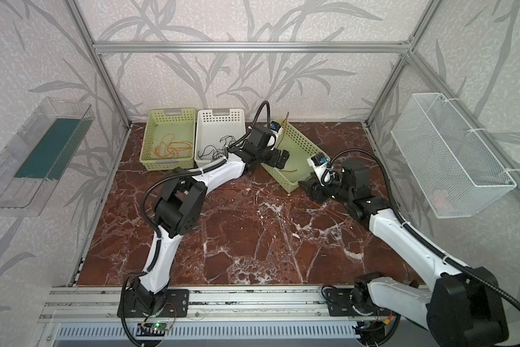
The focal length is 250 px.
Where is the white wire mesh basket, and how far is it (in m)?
(462, 175), 0.626 m
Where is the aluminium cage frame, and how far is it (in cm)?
(518, 167), 61.7 cm
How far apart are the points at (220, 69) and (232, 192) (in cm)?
50.9
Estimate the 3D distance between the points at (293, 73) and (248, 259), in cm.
75.3
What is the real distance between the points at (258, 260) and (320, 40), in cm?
82.8
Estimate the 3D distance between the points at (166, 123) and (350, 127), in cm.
88.3
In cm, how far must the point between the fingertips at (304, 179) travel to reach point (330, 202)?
20.3
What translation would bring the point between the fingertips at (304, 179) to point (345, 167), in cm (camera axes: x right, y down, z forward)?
5.8, -5.6, -18.7
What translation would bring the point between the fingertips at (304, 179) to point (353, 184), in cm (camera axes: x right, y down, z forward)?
7.4, -1.2, -19.7
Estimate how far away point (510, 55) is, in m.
0.643
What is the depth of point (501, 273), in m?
0.664
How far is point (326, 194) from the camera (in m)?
0.745
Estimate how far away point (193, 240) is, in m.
0.879
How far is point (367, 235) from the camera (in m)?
0.891
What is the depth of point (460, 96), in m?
0.784
